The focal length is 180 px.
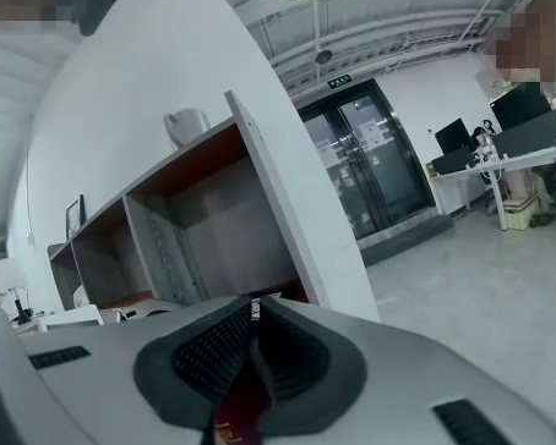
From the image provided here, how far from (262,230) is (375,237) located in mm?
3012

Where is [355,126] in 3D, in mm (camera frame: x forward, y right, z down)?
(2813, 1356, -1605)

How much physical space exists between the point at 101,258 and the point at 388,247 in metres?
3.313

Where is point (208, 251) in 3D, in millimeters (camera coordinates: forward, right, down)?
(396, -154, 66)

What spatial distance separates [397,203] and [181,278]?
3319mm

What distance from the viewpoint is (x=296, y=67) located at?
6.336 ft

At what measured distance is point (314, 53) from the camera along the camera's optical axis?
1.689 meters

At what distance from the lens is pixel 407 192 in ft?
9.043

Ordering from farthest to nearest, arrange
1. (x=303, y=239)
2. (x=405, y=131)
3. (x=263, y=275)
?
(x=405, y=131) > (x=263, y=275) > (x=303, y=239)

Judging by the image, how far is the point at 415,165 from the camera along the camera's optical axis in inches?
104.73

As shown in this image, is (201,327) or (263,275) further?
(263,275)

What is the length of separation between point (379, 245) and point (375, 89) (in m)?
2.680

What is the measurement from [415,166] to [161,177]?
11.681 feet

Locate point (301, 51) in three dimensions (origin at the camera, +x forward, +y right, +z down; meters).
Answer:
(1.645, 0.329, -1.968)

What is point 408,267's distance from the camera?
2219 millimetres

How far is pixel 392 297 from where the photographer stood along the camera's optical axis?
1822 mm

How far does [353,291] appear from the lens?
345 mm

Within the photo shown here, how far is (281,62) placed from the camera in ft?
5.742

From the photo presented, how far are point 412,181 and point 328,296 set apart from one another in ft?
10.779

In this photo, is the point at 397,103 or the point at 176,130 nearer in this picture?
the point at 176,130

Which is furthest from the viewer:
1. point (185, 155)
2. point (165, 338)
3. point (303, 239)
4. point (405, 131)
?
point (405, 131)

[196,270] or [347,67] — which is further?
[347,67]

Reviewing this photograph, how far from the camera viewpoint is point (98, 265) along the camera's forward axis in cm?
39.9
